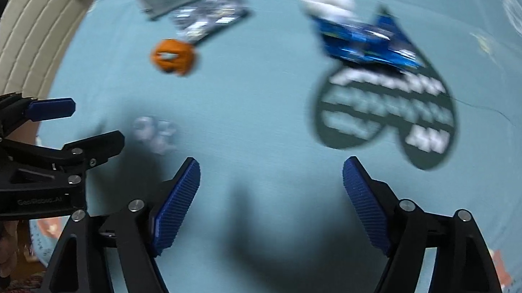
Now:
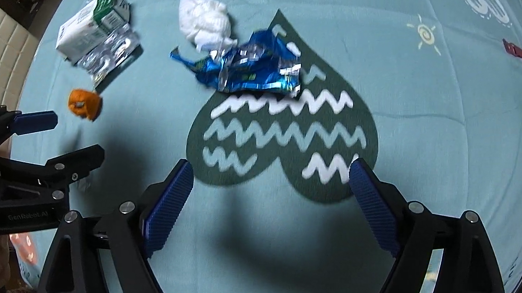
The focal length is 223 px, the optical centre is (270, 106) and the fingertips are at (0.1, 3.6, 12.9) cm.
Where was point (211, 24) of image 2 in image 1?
[339, 1]
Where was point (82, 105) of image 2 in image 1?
[174, 58]
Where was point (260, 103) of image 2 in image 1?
[376, 77]
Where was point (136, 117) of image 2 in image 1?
[247, 76]
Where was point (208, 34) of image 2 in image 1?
[336, 8]
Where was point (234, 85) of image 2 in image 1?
[364, 57]
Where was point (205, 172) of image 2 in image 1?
[326, 133]
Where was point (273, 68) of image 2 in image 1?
[393, 49]
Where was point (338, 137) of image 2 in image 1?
[434, 115]
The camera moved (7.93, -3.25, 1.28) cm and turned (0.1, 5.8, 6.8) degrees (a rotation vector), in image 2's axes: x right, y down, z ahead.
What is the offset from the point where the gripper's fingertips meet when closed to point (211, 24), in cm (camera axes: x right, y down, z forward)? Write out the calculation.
Same point in image 1: (339, 1)
Lens distortion: too large to triangulate
Depth ~ 16.6 cm
Right of the camera ~ -4.8 cm
Down from the camera ~ -6.6 cm
From the fingertips = (right, down, depth) - fingertips = (-4.8, -6.6, 16.6) - (0.1, 3.6, 12.9) = (-4.9, -10.2, 3.7) cm
Would the fingertips close on that exact spot? no
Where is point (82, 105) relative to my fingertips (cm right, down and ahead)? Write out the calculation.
Same point in image 1: (174, 58)
Lens distortion: too large to triangulate
Depth ~ 16.5 cm
Right of the camera ~ -19.2 cm
Down from the camera ~ 0.0 cm
From the fingertips = (right, down, depth) - fingertips = (-19.2, 0.0, 16.5) - (0.1, 3.6, 12.9) = (-19.3, -3.6, 3.6) cm
Would the fingertips close on that exact spot? no
